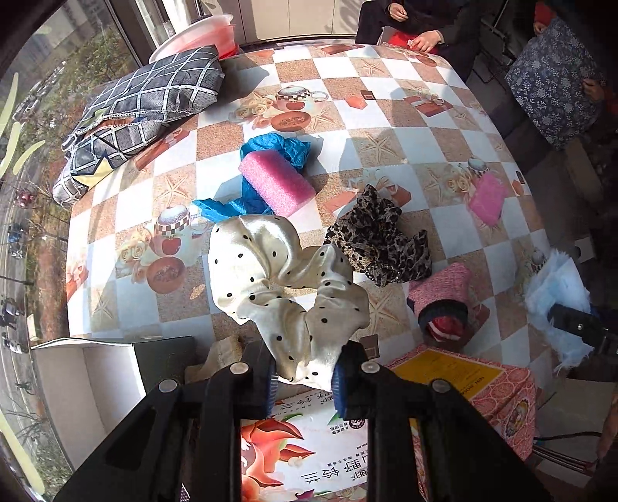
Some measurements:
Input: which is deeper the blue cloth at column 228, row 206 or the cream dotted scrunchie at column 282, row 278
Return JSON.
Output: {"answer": "blue cloth"}
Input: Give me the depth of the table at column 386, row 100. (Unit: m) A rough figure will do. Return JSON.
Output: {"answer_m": 0.28}
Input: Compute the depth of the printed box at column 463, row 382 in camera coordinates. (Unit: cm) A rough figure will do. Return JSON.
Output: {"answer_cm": 11}
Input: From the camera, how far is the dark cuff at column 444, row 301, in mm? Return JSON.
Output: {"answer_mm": 173}
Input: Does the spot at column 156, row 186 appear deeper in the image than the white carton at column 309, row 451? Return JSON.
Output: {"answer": true}
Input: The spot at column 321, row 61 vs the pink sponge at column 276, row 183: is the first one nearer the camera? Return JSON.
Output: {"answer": false}
